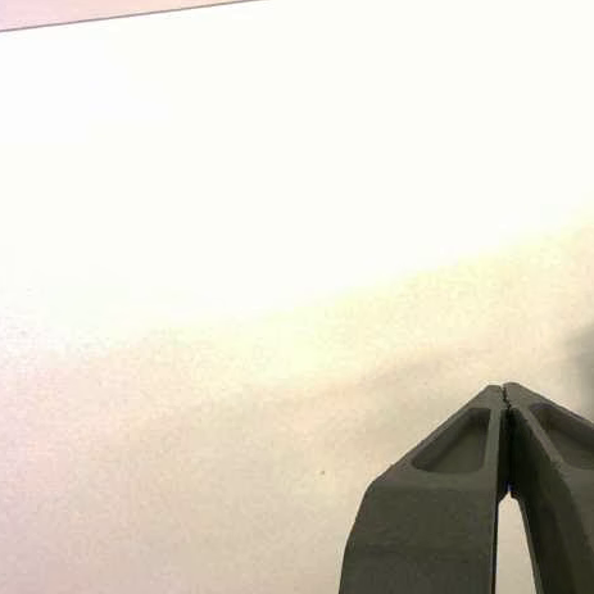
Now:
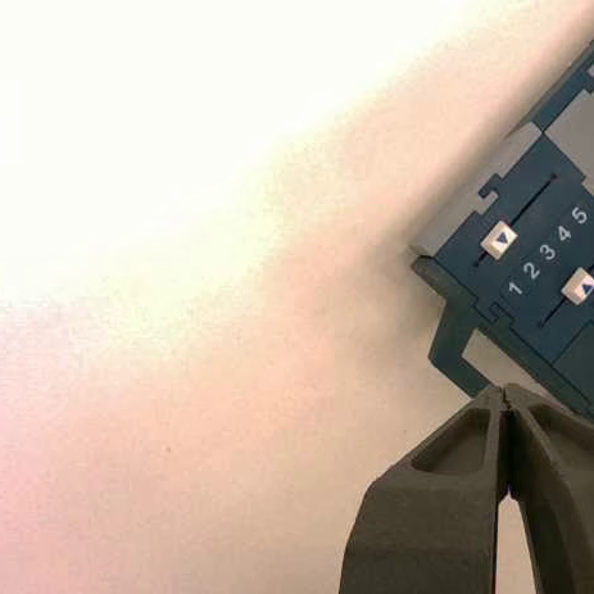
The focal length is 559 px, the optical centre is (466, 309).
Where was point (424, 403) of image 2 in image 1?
hidden
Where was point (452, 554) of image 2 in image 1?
on the gripper
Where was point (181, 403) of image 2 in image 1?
[354, 430]
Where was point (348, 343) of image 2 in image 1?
hidden
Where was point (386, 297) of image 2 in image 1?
[575, 387]
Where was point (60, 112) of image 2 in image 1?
[353, 150]
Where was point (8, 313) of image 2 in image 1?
[242, 298]
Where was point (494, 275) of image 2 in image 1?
out of view
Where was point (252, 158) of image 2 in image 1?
[493, 228]
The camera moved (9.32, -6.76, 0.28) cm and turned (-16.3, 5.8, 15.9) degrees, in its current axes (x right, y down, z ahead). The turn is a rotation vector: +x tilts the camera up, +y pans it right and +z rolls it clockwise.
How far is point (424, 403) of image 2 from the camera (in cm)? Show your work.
Match in image 1: hidden, so can't triangulate
Depth: about 42.0 cm
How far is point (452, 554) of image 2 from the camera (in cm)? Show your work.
Match in image 1: it moves with the camera, so can't triangulate
Depth: about 7.0 cm
